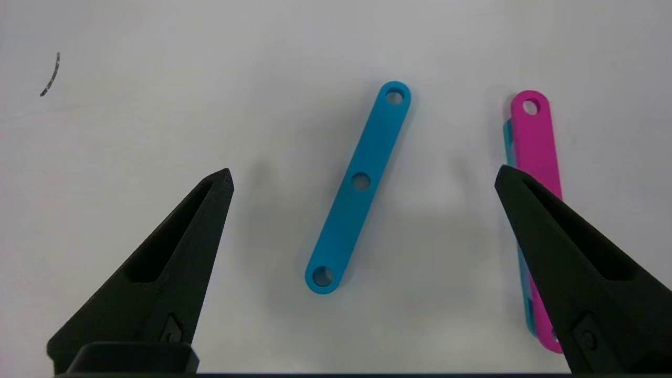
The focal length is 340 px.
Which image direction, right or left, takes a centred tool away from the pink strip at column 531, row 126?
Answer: Left
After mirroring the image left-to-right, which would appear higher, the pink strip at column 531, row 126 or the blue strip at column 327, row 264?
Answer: The pink strip
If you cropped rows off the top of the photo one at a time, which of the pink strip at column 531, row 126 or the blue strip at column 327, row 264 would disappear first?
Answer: The pink strip
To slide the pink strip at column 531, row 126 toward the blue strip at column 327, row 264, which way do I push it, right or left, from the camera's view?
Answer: Left
